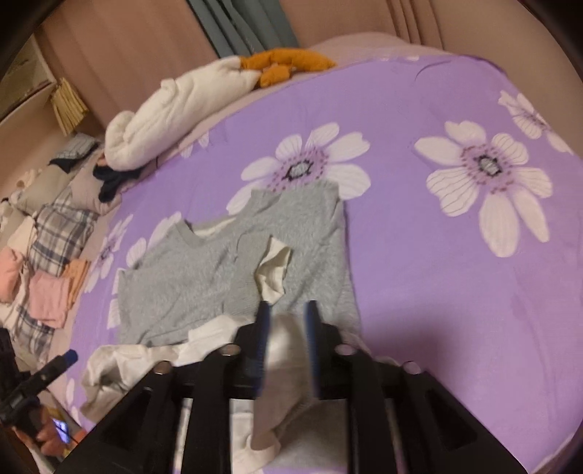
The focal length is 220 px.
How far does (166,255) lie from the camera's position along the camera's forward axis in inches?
13.17

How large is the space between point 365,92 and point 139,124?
0.603 metres

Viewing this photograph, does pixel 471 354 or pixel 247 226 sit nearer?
pixel 471 354

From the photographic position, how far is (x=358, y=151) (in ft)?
1.009

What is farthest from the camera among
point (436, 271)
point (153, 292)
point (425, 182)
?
point (153, 292)

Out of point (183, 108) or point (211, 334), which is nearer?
point (211, 334)

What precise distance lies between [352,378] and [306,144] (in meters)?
0.387

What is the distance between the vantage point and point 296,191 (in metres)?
0.289

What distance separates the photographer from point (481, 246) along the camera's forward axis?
164mm

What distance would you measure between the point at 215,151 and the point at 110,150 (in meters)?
0.383

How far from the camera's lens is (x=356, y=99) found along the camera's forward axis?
1.230 feet

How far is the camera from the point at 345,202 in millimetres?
261

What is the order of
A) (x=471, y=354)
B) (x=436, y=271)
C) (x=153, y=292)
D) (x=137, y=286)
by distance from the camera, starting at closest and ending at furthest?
(x=471, y=354)
(x=436, y=271)
(x=153, y=292)
(x=137, y=286)

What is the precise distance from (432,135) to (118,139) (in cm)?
80.7

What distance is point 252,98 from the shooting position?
498 millimetres

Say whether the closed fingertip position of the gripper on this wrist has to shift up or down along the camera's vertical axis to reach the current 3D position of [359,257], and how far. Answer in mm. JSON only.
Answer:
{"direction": "up", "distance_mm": 30}

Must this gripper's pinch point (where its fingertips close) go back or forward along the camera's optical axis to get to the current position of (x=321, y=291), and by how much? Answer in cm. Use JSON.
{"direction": "forward", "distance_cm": 5.6}

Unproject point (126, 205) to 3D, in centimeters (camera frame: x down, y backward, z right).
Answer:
(-16.1, -62.9, -58.1)

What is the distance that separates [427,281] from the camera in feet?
0.566

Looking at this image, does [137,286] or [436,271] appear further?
[137,286]

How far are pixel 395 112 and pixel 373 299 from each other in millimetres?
356

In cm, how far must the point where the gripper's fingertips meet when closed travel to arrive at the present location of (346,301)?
6.5

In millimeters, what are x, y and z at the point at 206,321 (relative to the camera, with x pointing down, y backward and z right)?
(72, -209, -86)

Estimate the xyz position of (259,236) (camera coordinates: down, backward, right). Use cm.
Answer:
(-1.5, -23.7, -3.4)

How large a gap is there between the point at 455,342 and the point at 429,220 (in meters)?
0.126

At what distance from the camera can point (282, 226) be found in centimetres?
26.8

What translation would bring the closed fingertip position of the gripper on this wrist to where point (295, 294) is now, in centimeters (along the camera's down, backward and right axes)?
(0.2, -6.6, 0.3)
